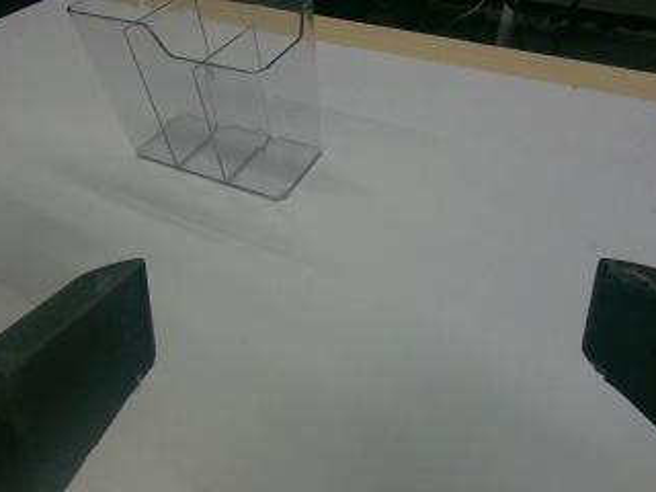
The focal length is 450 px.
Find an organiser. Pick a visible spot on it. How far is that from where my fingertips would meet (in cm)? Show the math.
Where the fingertips would meet: pixel (360, 271), depth ≈ 11.2 cm
Organiser: pixel (206, 62), depth ≈ 22.3 cm
Ahead = object depth - fingertip depth = 22.3 - 11.2 = 11.1 cm
Right of the fingertips ≈ -6.9 cm
Down from the fingertips ≈ -9.8 cm
Straight-line distance = sqrt(ahead^2 + right^2 + down^2) = sqrt(11.1^2 + (-6.9)^2 + (-9.8)^2) = 16.3 cm
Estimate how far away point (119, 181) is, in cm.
30.2
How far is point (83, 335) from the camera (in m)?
0.07
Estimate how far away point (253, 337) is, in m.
0.22
